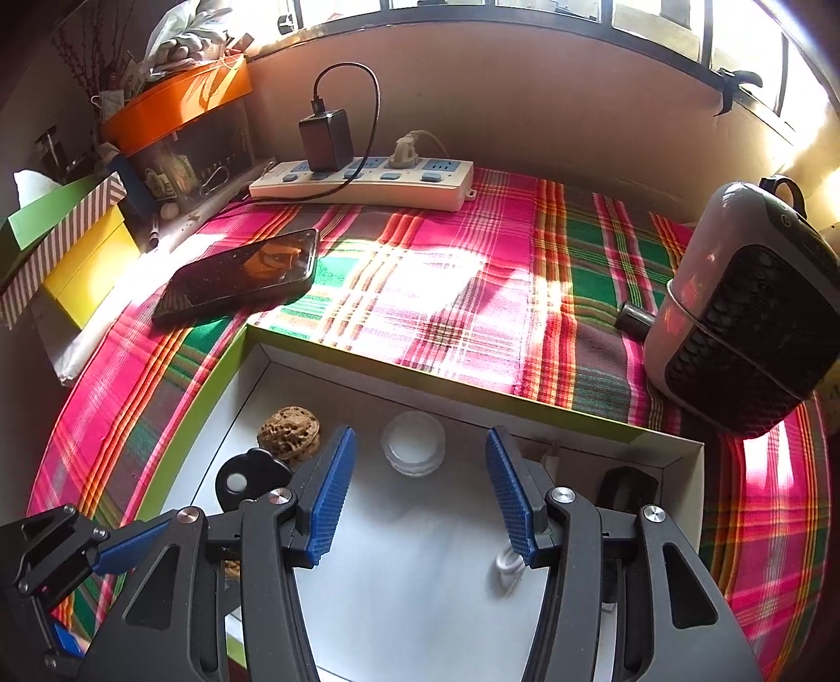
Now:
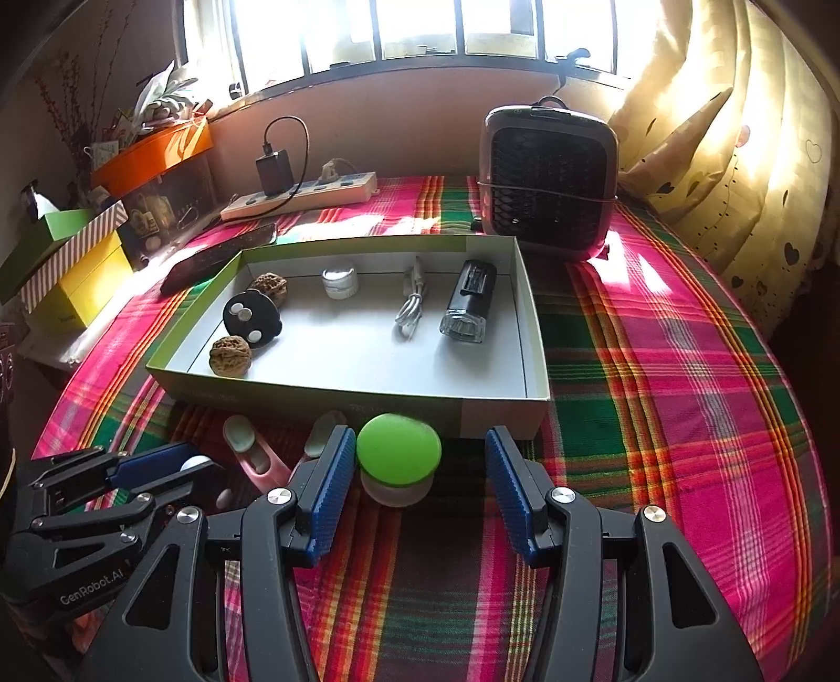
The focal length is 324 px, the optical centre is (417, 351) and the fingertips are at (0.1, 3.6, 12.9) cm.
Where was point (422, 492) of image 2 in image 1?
out of view
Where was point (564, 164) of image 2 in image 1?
[792, 329]
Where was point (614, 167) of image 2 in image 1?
[832, 352]
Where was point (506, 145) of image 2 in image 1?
[742, 272]
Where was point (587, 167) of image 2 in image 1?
[808, 342]
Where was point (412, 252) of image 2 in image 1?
[538, 423]
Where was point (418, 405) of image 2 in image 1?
out of view
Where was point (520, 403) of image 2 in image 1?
out of view
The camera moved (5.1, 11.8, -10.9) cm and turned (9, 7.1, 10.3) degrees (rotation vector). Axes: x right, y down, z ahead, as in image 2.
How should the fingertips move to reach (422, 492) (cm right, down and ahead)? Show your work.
In image 1: out of view, so can't triangulate
Depth ≈ 12.2 cm
Right of the camera ≈ 0.2 cm
Down from the camera ≈ 5.7 cm
From the fingertips = (right, down, depth) - fingertips = (0.2, 5.7, 12.2) - (0.1, 3.6, 12.9) = (0.1, 2.1, -0.7) cm
Would the fingertips close on that exact spot? maybe
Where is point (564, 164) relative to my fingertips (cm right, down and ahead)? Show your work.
In image 1: (792, 329)
Lens distortion: too large to triangulate
Depth ≈ 19.8 cm
Right of the camera ≈ 11.2 cm
Down from the camera ≈ -14.3 cm
From the fingertips = (right, down, depth) - fingertips = (11.2, -14.3, 19.8) - (0.1, 3.6, 12.9) = (11.1, -17.9, 6.9) cm
Would the fingertips close on that exact spot? no
